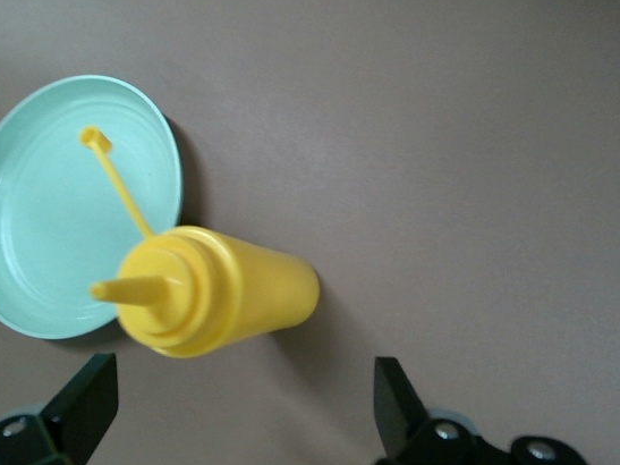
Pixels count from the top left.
Question: I'm aiming for the yellow squeeze bottle: left or right from here?
A: left
B: right
Answer: A

Question: From fingertips to the mint-green plate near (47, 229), what's the distance?
A: 2.3 inches
B: 3.7 inches
C: 10.0 inches
D: 6.1 inches
Answer: C

Question: How far above or below the gripper's pointing line does the yellow squeeze bottle sit in the in-hand camera?
A: up: 1.2 inches
B: down: 1.2 inches
Answer: A

